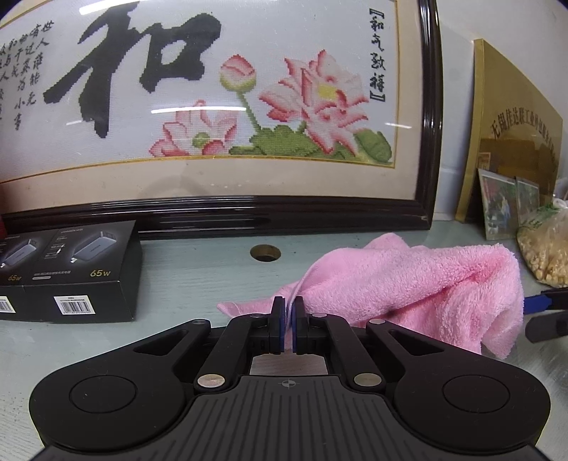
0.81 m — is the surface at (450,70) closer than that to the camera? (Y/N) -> Y
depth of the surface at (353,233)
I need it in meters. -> ~0.369 m
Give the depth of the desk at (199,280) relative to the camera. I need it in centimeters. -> ~25.1 cm
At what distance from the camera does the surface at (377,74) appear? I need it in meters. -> ~0.300 m
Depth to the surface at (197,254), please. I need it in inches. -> ~11.3 in
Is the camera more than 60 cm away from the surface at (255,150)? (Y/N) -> N
